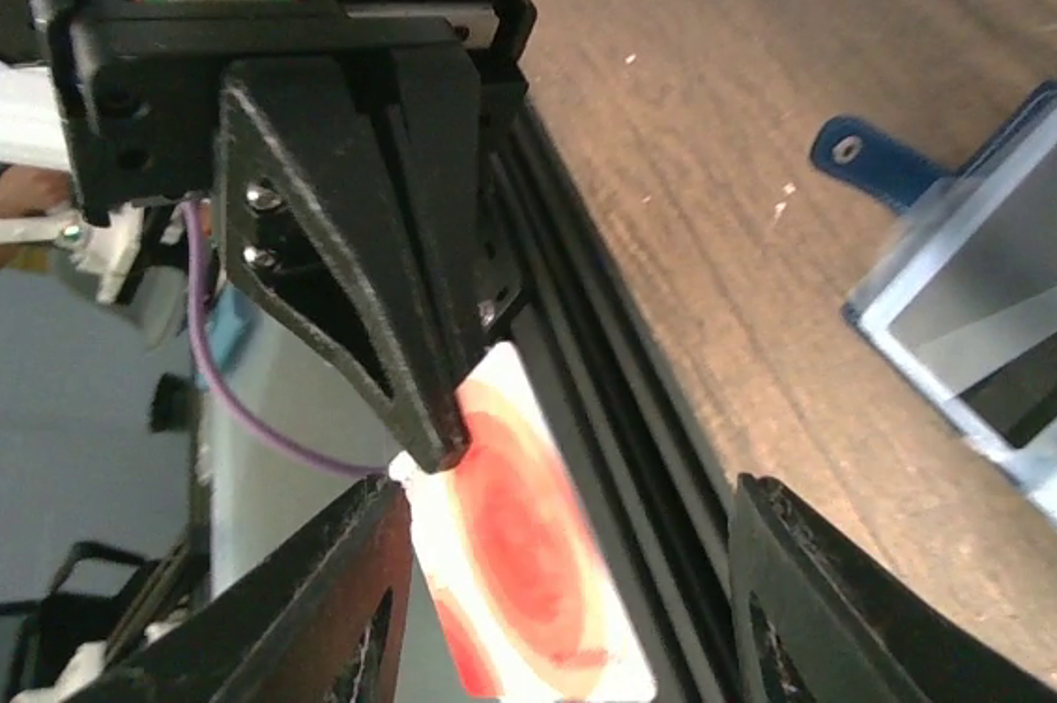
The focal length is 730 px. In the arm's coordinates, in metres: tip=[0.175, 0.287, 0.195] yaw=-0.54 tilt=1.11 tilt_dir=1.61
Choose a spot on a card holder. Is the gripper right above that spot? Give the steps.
Card holder: pixel (1031, 300)
Spot straight below the gripper: (1044, 546)
Error right in the image ≈ 0.017 m
Error up in the image ≈ 0.067 m
Image right, in the arm's axes = (cos(yaw), sin(yaw)) = (cos(-0.54), sin(-0.54)) = (0.858, -0.514)
Image up, in the arm's axes = (-sin(yaw), cos(yaw)) = (0.514, 0.858)
Move = error right × image right + error up × image up = 0.017 × (0.858, -0.514) + 0.067 × (0.514, 0.858) = (0.049, 0.049) m
New position = tip + move = (0.175, 0.287) + (0.049, 0.049) = (0.224, 0.336) m
Length of the move = √(0.049² + 0.049²) = 0.069 m
Lined up (within 0.02 m)? 0.069 ≥ 0.02, so no
